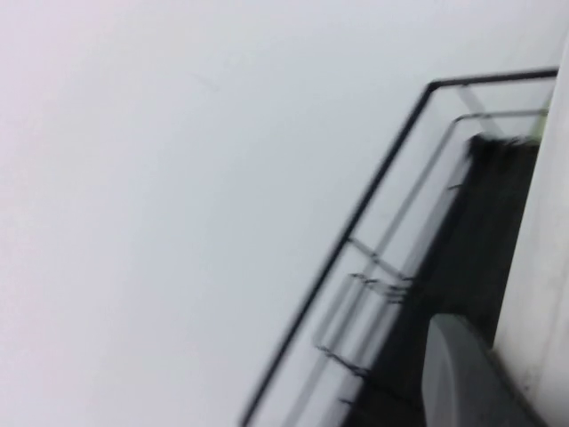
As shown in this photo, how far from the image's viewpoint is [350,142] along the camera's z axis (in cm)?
46.2

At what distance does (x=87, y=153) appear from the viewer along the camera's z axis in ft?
1.295

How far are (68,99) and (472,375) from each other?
0.370m

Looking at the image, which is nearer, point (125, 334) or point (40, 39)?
point (40, 39)

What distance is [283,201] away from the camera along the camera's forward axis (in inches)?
17.63

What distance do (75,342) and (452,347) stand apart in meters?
0.368

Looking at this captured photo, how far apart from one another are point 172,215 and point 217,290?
0.072 meters

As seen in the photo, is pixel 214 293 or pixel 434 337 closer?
pixel 434 337

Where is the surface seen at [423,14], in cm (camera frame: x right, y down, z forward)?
(12.3, -18.0, 47.0)

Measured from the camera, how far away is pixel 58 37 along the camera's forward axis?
0.381 metres

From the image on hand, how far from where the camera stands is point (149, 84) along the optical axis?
40.4 centimetres

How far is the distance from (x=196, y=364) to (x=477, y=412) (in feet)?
1.267

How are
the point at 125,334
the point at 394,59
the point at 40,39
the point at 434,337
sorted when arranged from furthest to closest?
the point at 394,59 > the point at 125,334 > the point at 40,39 > the point at 434,337

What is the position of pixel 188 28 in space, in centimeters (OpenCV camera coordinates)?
(-7.0, -14.6, 41.0)

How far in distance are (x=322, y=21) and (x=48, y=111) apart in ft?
0.734

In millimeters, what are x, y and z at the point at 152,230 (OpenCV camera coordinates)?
(-100, 7, 415)

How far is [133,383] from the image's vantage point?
16.65 inches

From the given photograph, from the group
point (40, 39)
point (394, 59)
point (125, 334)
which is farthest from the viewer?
point (394, 59)

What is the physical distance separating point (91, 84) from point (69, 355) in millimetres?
201

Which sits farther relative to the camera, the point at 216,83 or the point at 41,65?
the point at 216,83

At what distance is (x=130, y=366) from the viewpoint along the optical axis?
42.1cm

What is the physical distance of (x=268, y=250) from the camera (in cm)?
44.8

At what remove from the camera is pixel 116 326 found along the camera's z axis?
0.414 metres
